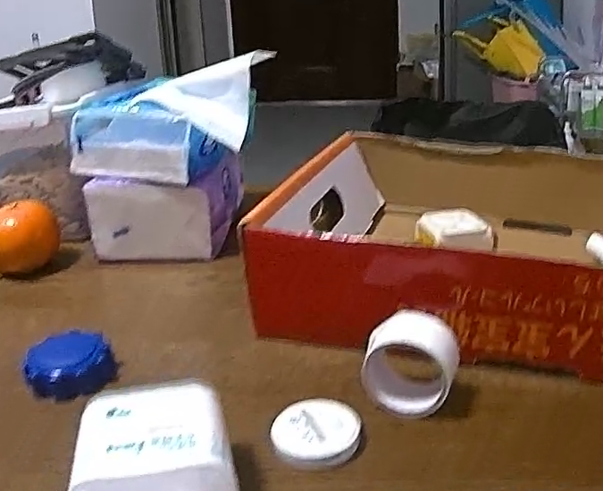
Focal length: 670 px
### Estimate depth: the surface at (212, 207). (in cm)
49 centimeters or so.

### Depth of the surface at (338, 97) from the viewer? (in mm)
I'd estimate 4690 millimeters.

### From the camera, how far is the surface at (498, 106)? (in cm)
Looks like 154 centimeters.

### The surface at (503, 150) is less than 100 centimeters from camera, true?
yes

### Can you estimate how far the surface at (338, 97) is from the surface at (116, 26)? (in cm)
~219 centimeters

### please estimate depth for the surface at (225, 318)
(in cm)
About 42 centimeters from the camera.

